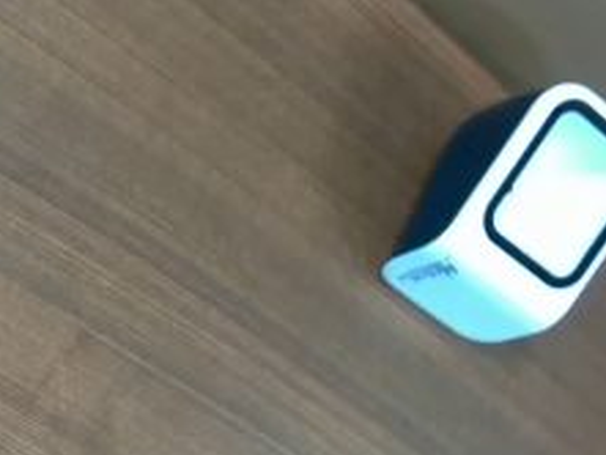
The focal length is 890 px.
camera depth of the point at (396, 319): 53.6 cm
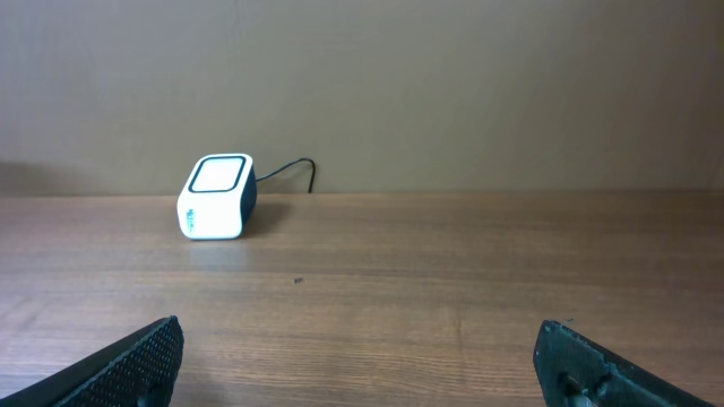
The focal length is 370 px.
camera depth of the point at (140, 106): 60.8 cm
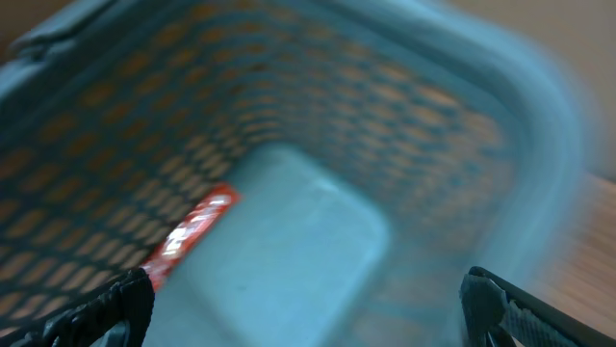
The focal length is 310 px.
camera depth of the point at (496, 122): 18.2 cm
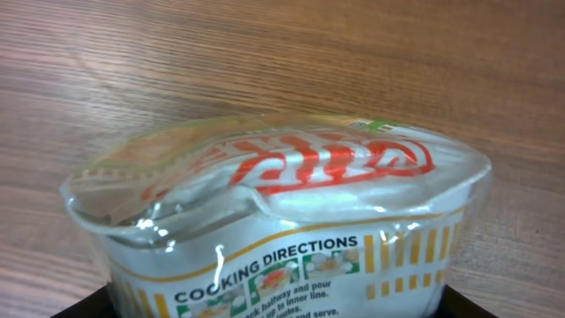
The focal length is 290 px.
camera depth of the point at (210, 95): 19.9 cm
